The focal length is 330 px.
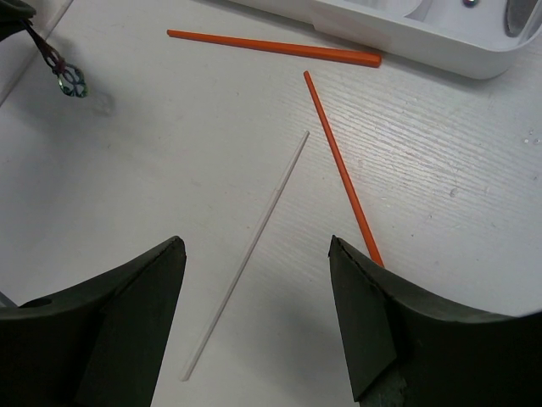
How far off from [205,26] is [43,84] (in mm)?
196

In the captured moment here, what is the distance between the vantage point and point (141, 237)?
30.4 cm

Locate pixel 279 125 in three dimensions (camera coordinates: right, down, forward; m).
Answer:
(0.007, -0.061, 0.264)

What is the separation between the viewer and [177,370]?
0.29 m

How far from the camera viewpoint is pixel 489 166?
0.22 metres

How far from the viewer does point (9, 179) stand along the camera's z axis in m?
0.36

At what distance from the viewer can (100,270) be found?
318 mm

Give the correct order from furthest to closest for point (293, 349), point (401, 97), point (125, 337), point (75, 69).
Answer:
1. point (75, 69)
2. point (293, 349)
3. point (401, 97)
4. point (125, 337)

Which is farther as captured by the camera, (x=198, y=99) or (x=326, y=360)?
(x=198, y=99)

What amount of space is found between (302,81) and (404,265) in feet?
0.51

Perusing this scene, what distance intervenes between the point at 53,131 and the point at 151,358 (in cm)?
32.6

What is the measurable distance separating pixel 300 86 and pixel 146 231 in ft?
0.61

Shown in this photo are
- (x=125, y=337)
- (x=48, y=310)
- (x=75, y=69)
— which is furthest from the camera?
(x=75, y=69)

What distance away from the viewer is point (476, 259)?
0.709 ft

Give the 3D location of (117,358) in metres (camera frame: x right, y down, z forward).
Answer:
(-0.039, 0.040, 0.084)

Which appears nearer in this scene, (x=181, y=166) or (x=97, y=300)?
(x=97, y=300)

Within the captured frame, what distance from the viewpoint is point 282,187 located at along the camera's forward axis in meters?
0.26

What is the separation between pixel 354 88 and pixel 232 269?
6.66 inches

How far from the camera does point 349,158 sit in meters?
0.24

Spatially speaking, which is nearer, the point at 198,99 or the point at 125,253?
the point at 198,99

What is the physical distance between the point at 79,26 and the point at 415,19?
12.51 inches

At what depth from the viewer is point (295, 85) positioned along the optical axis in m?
0.26

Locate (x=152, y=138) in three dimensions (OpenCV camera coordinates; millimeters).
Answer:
(-108, -59, 303)
